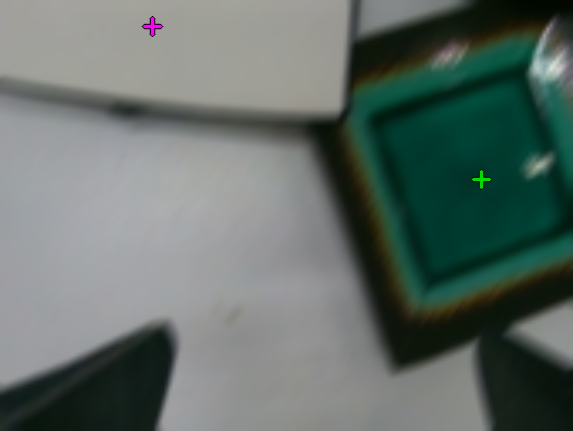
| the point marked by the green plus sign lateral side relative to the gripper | right |
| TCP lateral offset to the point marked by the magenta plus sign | left: 4.0 inches |
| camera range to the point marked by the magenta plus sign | 11.2 inches |
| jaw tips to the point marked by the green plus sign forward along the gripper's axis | 7.5 inches |
